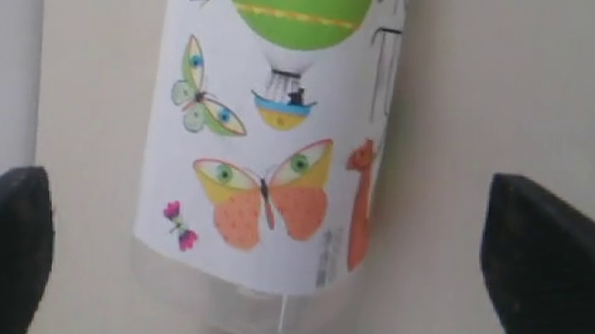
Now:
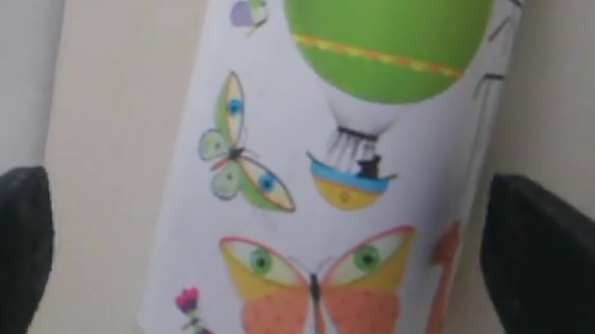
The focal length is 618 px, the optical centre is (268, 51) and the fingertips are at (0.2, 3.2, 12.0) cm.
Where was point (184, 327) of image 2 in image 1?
[171, 230]
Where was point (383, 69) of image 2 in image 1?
[301, 26]
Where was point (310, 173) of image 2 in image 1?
[255, 105]
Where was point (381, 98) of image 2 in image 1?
[301, 47]
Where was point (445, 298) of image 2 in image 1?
[367, 200]
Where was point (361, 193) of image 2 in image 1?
[292, 117]
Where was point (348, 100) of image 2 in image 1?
[278, 49]
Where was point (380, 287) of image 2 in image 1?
[310, 185]
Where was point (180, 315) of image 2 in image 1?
[168, 222]
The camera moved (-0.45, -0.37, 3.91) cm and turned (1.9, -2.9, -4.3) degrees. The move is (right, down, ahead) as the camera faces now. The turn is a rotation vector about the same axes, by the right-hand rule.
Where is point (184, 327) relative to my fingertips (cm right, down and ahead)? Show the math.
In image 1: (171, 230)
Lens distortion: small
Corrected for the turn = (171, 230) rotated by (-1.9, 2.9, 4.3) degrees = (188, 244)
Disparity in y = 244 - 327 = -83 px
Pixels from centre = 244 - 51 = 193 px
Depth = (focal length * move down - pixels from centre * move ahead) / disparity = (618 * (-0.37) - 193 * 3.91) / (-83) = (-228.66 - 754.63) / (-83) = -983.29 / (-83) = 11.8 cm
Right of the camera = (x - centre x) * depth / focal length = (184 - 268) * 11.8 / 618 = -1.6 cm
Down from the camera = (y - centre y) * depth / focal length = (327 - 51) * 11.8 / 618 = 5.3 cm
From the fingertips = (right, down, depth) - fingertips = (-1.6, 5.3, 11.8) - (0.2, 3.2, 12.0) = (-1.8, 2.1, -0.2) cm
If I closed now, would that point be between the fingertips? no
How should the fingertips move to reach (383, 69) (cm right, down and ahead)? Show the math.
In image 1: (301, 26)
Lens distortion: small
Corrected for the turn = (301, 26) rotated by (-1.9, 2.9, 4.3) degrees = (333, 50)
Disparity in x = 333 - 383 = -50 px
Pixels from centre = 333 - 268 = 65 px
Depth = (focal length * move right - pixels from centre * move ahead) / disparity = (618 * (-0.45) - 65 * 3.91) / (-50) = (-278.1 - 254.15) / (-50) = -532.25 / (-50) = 10.6 cm
Right of the camera = (x - centre x) * depth / focal length = (383 - 268) * 10.6 / 618 = 2.0 cm
Down from the camera = (y - centre y) * depth / focal length = (69 - 51) * 10.6 / 618 = 0.3 cm
From the fingertips = (right, down, depth) - fingertips = (2.0, 0.3, 10.6) - (0.2, 3.2, 12.0) = (1.8, -2.9, -1.4) cm
If I closed now, would that point be between the fingertips? no
